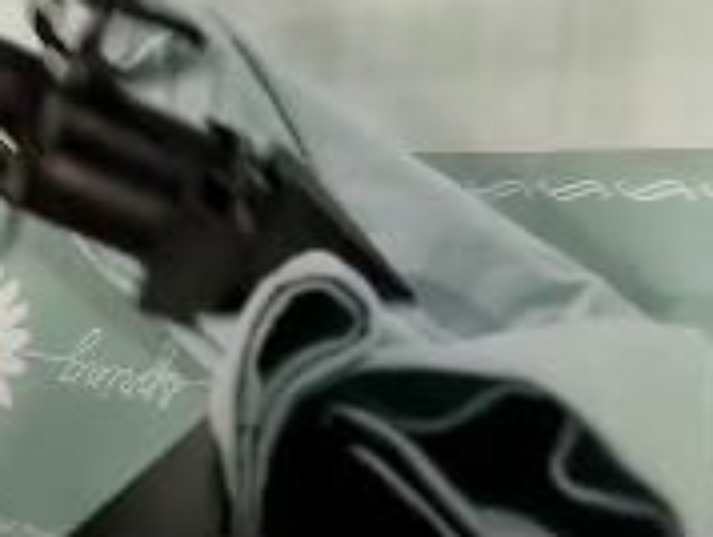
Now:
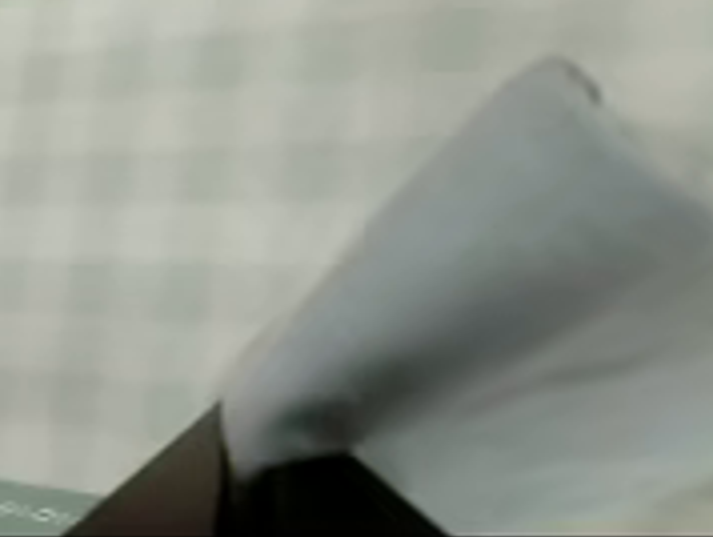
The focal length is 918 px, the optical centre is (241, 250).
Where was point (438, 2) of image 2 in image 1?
out of view
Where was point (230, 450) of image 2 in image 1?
on the gripper
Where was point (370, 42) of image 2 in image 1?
out of view
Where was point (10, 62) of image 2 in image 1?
out of view
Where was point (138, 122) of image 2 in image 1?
out of view
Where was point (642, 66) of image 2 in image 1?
out of view
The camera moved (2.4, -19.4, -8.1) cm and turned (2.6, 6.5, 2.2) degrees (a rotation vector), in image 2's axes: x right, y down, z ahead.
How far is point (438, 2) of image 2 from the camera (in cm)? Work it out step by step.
In image 1: out of view, so can't triangulate
Depth ≈ 55.9 cm
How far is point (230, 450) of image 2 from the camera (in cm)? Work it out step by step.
In image 1: it moves with the camera, so can't triangulate
Depth ≈ 16.3 cm
